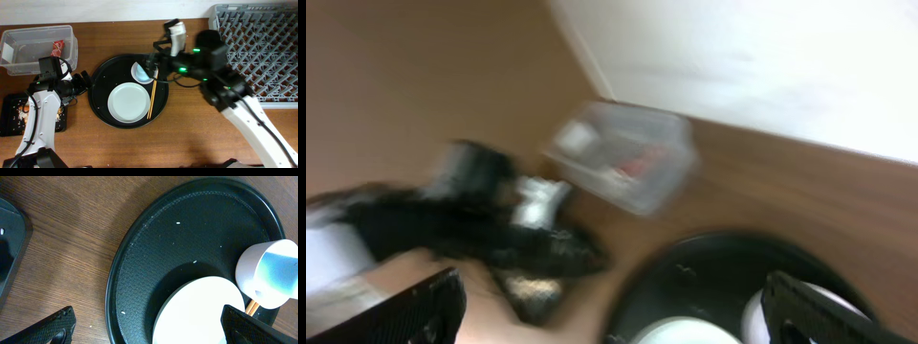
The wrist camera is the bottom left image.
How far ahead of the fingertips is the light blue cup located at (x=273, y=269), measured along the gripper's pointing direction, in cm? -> 13.1 centimeters
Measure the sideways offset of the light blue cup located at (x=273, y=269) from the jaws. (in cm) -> right by 19.2 centimeters
